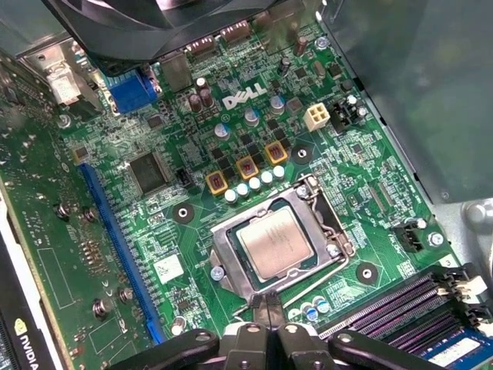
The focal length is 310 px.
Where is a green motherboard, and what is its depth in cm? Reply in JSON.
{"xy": [166, 215], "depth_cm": 17.0}
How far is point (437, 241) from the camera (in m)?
0.168
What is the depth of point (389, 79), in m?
0.167
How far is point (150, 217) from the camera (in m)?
0.170
